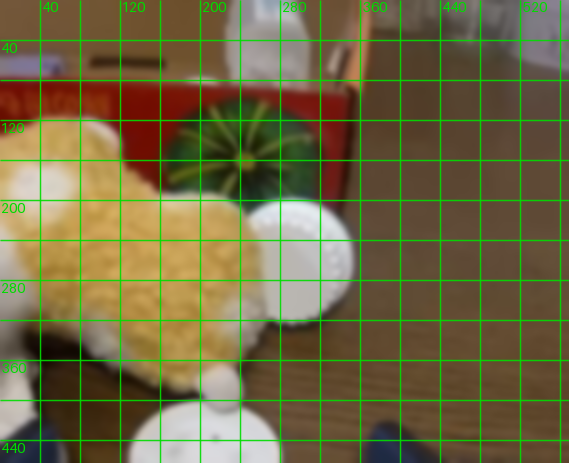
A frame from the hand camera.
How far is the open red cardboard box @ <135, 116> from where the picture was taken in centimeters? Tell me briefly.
23.6 cm, roughly.
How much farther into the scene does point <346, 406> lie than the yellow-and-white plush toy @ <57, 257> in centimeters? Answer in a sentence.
Point <346, 406> sits 2.9 cm further back.
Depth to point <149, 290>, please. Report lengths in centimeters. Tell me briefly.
Depth: 17.1 cm.
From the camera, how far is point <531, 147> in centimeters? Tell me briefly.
Looks like 38.1 cm.
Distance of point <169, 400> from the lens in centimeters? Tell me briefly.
19.5 cm or so.
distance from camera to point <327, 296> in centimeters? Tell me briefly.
21.1 cm from the camera.
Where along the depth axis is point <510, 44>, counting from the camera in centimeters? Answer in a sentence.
I'd say 54.5 cm.
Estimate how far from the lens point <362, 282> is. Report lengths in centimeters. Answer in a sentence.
I'd estimate 25.3 cm.
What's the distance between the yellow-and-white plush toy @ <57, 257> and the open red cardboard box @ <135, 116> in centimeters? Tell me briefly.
Roughly 8.4 cm in a straight line.
